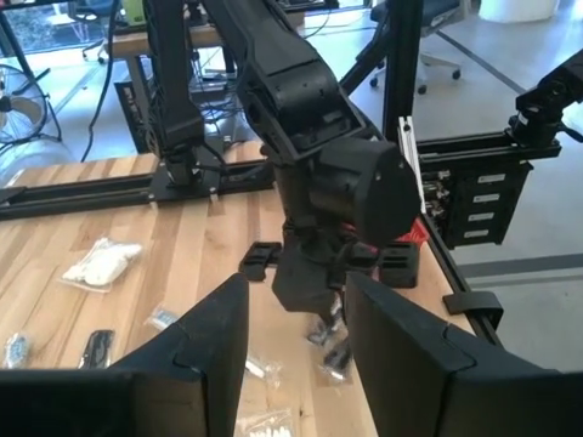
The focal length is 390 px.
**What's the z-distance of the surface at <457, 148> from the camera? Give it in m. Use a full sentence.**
The surface at <457, 148> is at a depth of 0.732 m.

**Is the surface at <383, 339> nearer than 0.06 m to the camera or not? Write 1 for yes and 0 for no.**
0

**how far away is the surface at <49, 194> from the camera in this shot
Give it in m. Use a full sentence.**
Measured from the camera, the surface at <49, 194> is 0.721 m away.

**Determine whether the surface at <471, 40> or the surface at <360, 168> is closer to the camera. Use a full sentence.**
Checking the surface at <471, 40> against the surface at <360, 168>, the one with less depth is the surface at <360, 168>.

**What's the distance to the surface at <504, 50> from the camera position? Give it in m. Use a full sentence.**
The surface at <504, 50> sits 3.659 m from the camera.

